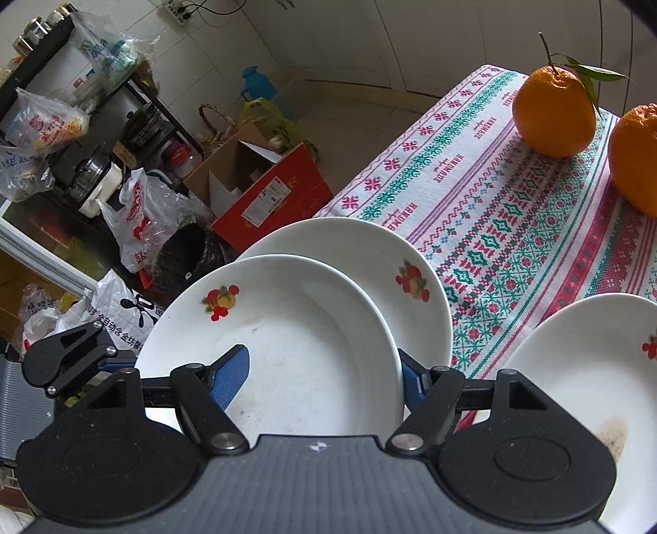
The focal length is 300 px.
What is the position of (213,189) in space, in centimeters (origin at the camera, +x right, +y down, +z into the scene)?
(-32.6, -28.8, 88.4)

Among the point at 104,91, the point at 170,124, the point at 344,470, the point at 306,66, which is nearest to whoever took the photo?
the point at 344,470

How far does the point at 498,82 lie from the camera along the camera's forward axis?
25.2 centimetres

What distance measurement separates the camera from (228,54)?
4.020 feet

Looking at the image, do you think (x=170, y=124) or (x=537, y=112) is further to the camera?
(x=170, y=124)

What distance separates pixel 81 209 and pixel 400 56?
4.479 feet

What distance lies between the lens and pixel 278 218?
2.614 ft

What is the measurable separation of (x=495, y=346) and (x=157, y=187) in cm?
110.8

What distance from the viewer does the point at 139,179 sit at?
89.1cm

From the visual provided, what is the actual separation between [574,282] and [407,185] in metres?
0.156

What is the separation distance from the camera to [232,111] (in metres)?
1.411

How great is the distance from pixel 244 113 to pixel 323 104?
1.807 feet

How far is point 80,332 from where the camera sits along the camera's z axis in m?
0.188

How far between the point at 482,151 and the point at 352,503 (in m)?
0.280

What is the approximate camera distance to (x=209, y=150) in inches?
43.83

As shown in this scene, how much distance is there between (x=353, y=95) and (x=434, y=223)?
136.6 centimetres

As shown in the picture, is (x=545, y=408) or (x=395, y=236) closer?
(x=545, y=408)

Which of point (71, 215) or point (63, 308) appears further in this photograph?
point (71, 215)

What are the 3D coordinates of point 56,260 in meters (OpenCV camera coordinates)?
(-0.784, -0.066, 0.666)

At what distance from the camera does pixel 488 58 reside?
2.094 ft

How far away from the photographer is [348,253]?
21.5 cm

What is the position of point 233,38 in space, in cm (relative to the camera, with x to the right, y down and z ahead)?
(-44.1, -127.0, 117.8)

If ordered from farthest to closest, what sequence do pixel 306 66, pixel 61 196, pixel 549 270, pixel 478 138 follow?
pixel 306 66
pixel 61 196
pixel 478 138
pixel 549 270
